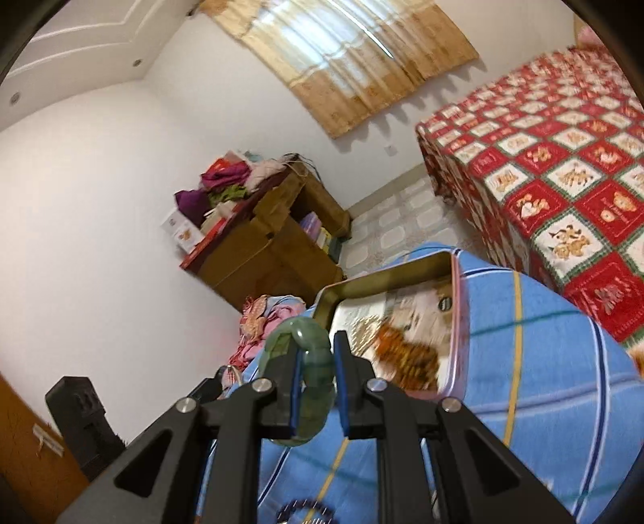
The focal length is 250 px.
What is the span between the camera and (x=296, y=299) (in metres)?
1.28

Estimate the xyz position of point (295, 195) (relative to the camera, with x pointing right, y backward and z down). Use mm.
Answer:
(-125, -1593, -531)

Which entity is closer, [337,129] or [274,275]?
[274,275]

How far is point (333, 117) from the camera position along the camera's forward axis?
162.7 centimetres

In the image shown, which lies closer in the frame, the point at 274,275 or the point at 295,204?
the point at 274,275

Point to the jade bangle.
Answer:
(310,343)

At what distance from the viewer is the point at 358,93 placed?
4.776 ft

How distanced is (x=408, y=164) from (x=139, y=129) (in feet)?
7.41

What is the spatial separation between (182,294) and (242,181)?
0.79 metres

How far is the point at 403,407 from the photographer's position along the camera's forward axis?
0.212 feet

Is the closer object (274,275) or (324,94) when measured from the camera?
(274,275)

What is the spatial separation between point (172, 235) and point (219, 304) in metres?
0.51

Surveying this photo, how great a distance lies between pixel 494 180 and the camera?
1.067ft

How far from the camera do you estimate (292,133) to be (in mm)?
1810

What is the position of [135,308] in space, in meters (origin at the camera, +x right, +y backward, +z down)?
(-0.902, -0.996, 0.167)

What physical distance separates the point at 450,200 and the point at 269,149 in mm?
1515

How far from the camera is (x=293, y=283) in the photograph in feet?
4.22

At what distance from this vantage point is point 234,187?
1.41 m
